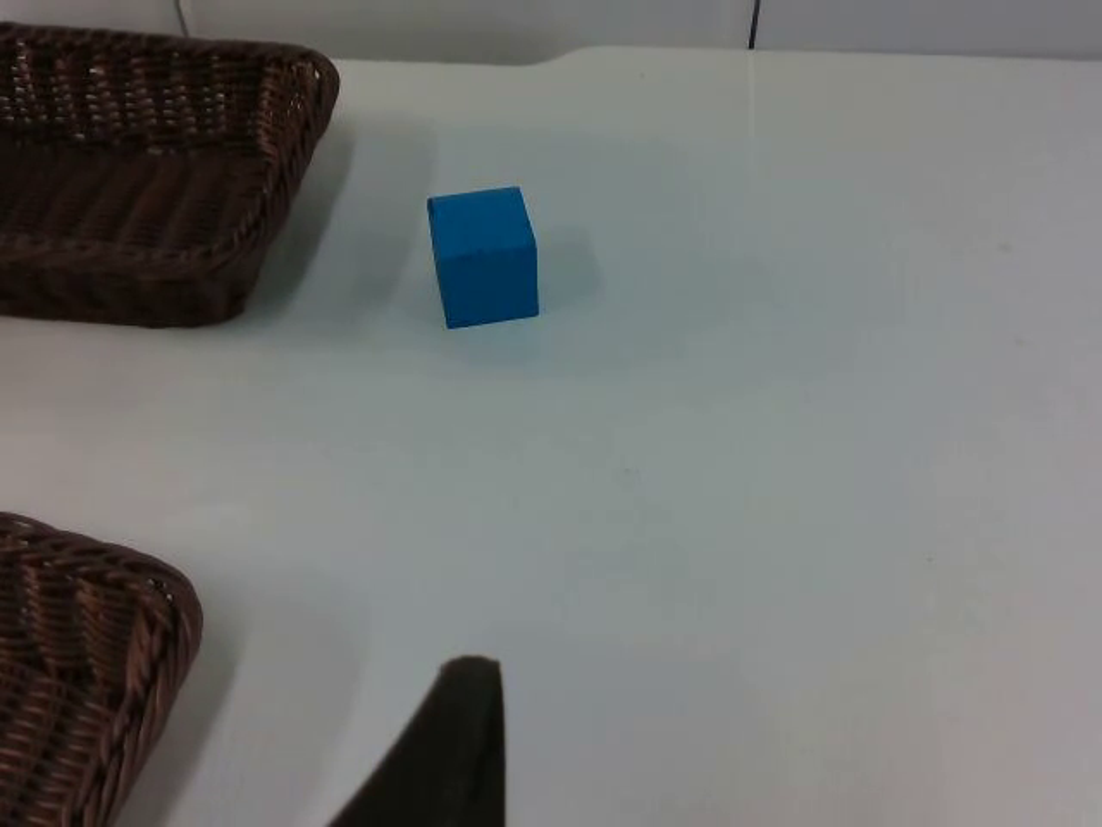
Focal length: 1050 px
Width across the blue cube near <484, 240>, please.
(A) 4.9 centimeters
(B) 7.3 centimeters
A

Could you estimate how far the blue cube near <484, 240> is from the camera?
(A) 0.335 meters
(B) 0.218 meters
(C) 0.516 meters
C

